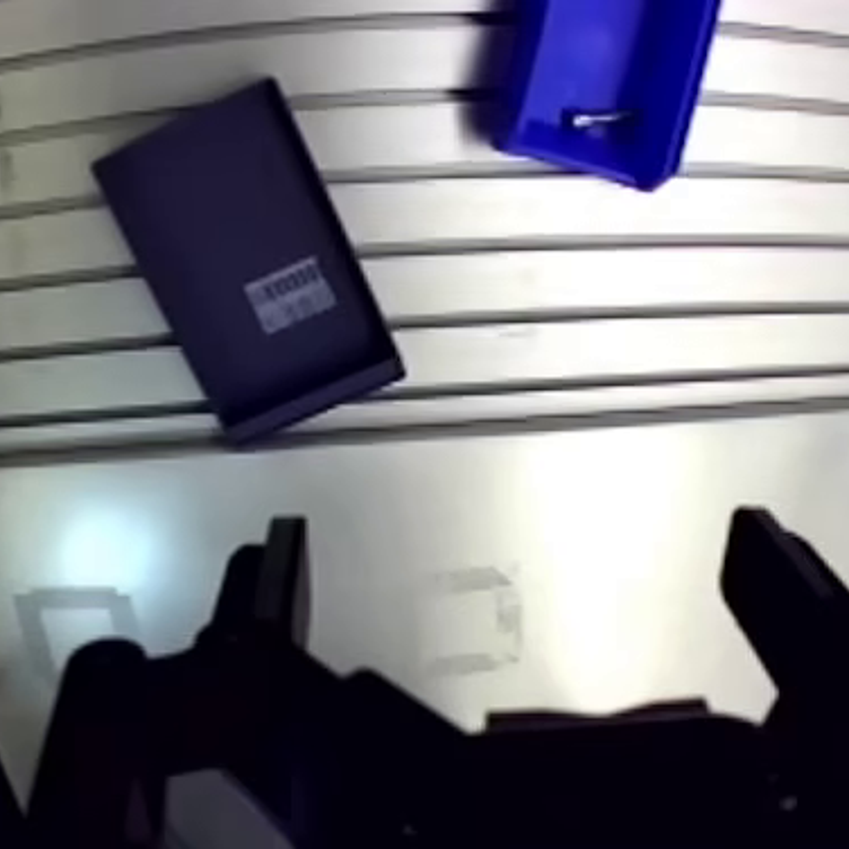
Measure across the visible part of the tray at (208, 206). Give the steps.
Actual span ≈ 12.8 cm
Edges: (158, 306), (338, 224)
Span in pixels = √((338 − 158)² + (306 − 224)²) = 198 px
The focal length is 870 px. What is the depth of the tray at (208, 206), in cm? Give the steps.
Distance = focal length × actual span ÷ span in pixels = 870 × 12.8 ÷ 198 = 56.2 cm
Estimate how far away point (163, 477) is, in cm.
59.8
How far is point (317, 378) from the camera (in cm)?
58.0
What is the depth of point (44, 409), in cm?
58.7
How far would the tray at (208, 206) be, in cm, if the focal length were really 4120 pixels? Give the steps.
Distance = focal length × actual span ÷ span in pixels = 4120 × 12.8 ÷ 198 = 266.3 cm
